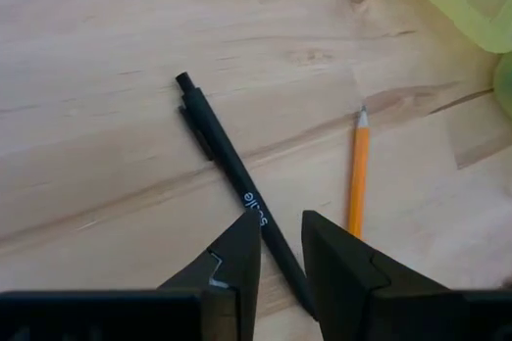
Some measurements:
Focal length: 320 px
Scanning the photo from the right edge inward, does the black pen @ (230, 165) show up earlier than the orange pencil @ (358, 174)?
no
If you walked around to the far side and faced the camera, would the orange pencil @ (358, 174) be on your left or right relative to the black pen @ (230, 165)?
left
